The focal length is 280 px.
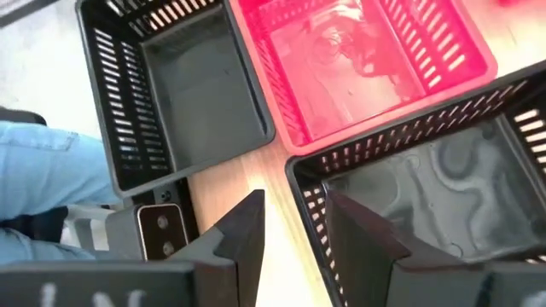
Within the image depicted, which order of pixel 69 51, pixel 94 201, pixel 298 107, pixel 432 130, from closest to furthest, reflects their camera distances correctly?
1. pixel 432 130
2. pixel 298 107
3. pixel 94 201
4. pixel 69 51

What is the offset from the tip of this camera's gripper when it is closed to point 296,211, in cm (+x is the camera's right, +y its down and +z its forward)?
(0.7, 2.2, 8.7)

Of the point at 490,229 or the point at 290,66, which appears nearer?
the point at 490,229

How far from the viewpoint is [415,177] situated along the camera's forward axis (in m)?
0.187

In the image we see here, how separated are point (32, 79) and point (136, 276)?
1664 mm

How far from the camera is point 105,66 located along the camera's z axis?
8.44 inches

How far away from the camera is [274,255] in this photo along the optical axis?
0.637 feet

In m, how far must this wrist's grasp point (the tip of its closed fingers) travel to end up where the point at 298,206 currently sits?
0.039

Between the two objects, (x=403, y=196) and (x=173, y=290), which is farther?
(x=403, y=196)

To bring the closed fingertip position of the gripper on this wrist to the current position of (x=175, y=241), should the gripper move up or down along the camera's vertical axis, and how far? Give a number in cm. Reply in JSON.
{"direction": "down", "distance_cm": 4.1}

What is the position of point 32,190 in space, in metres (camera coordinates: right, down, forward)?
(-0.429, 0.065, 0.488)

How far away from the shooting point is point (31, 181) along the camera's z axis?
1.593 ft

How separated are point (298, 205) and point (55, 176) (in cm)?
54.7

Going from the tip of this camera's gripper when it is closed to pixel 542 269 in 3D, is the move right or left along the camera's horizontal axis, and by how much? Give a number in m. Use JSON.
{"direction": "right", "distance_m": 0.023}

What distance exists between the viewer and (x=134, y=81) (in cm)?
23.3

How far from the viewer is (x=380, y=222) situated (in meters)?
0.075

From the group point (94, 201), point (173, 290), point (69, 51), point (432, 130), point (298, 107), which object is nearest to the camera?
point (173, 290)

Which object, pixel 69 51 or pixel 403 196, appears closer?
pixel 403 196

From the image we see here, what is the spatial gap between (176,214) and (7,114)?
0.633 metres

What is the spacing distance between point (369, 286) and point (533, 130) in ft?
0.586

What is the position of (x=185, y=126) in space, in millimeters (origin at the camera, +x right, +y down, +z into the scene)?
(-72, -23, 227)

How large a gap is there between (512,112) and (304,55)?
146mm

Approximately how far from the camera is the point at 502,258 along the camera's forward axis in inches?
6.70

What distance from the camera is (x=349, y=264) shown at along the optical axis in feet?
0.266

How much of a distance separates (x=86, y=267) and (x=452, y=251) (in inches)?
8.06

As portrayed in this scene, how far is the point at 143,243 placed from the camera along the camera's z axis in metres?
0.165

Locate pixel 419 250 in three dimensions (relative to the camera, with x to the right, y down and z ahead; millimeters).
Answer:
(33, 21, 60)
